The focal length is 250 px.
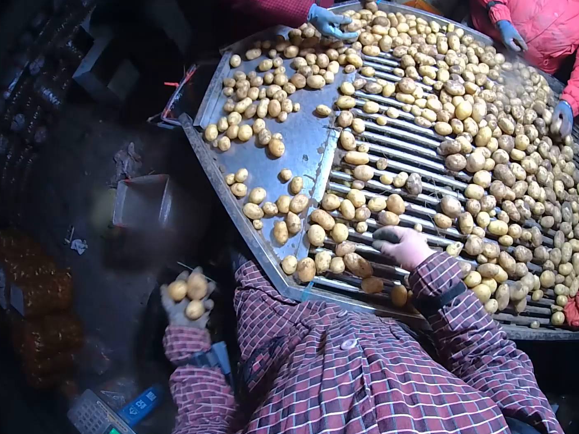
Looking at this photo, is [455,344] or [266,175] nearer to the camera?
[455,344]

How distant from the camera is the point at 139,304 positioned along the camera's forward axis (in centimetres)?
140.4

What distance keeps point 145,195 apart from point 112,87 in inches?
52.42

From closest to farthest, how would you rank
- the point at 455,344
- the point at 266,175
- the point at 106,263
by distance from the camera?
the point at 455,344, the point at 266,175, the point at 106,263

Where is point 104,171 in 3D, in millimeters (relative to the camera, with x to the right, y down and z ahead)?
(-1363, -325, 1458)

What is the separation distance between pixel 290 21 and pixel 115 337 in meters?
2.055

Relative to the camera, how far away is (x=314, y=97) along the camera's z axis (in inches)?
25.08

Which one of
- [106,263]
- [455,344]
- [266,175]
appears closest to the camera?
[455,344]

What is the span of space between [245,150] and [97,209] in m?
1.473

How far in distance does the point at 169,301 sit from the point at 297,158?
43.9 centimetres

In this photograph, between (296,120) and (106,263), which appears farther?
(106,263)

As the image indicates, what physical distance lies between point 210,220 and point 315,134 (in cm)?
82.3

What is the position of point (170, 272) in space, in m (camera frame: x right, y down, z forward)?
(-0.369, 0.166, 0.704)

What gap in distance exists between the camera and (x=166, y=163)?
1.459 meters

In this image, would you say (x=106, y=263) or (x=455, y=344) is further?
(x=106, y=263)

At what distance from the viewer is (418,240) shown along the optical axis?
401mm

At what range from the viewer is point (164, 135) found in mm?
1497

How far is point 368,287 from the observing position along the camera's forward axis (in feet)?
1.668

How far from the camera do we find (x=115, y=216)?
82.8 cm

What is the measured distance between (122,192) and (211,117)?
0.528 metres

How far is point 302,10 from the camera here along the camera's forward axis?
1.582 feet

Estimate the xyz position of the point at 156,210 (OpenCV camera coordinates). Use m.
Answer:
(-0.519, -0.028, 0.883)

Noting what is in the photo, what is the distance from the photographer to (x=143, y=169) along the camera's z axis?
146.4 cm
